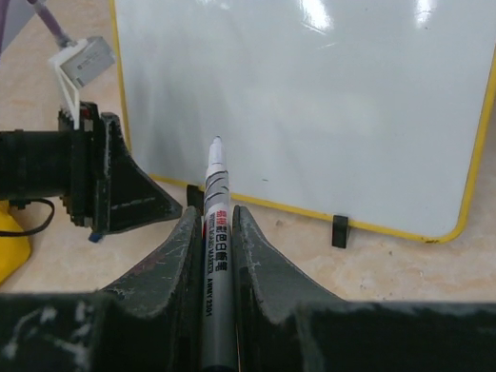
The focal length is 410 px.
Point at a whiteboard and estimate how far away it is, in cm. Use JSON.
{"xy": [310, 36], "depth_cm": 33.1}
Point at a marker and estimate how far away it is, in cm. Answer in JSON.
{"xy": [218, 344], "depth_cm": 8.8}
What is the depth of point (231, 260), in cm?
10.7
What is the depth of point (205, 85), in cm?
39.5
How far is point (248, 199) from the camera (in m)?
0.418
